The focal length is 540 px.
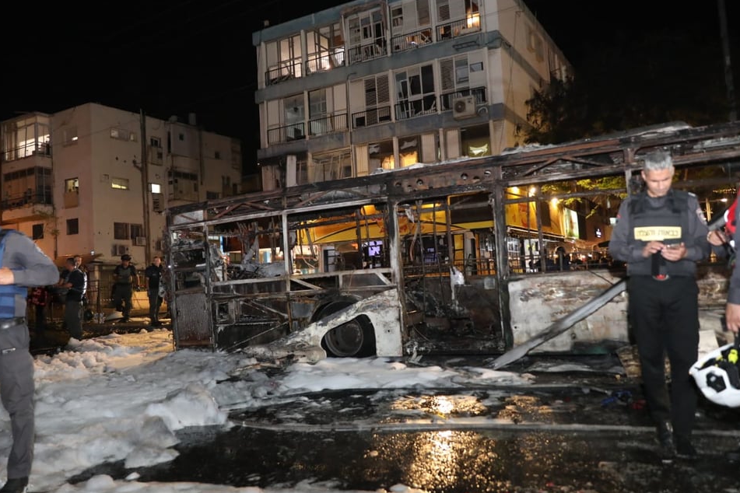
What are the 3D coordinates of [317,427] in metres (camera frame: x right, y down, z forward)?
(-0.51, 1.76, 5.22)

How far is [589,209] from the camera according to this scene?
28.4 metres

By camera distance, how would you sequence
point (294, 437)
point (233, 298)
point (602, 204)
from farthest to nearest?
point (602, 204) → point (233, 298) → point (294, 437)

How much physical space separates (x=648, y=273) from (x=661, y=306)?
0.80 feet

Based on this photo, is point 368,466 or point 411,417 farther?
point 411,417

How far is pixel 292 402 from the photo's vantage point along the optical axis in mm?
6507

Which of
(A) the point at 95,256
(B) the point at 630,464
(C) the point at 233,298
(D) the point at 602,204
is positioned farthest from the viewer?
(A) the point at 95,256

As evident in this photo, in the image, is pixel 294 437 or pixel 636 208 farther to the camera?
pixel 294 437

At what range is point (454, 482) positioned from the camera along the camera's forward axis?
11.9ft

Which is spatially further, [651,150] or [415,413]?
[651,150]

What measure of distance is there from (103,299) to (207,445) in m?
27.4

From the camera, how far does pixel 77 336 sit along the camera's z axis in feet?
41.5

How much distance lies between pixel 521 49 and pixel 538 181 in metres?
19.7

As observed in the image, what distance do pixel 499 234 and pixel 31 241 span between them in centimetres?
685

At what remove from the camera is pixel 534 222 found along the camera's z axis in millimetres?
22065

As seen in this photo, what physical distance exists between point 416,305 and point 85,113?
3582 centimetres

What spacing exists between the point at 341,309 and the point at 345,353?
783 mm

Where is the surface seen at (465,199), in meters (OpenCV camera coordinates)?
(2.32, -1.15, 13.26)

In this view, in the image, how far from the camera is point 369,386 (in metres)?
7.12

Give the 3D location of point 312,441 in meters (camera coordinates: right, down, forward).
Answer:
(-0.52, 1.76, 4.84)

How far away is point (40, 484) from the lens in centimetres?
384

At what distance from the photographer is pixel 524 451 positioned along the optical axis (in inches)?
165

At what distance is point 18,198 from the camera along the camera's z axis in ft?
131
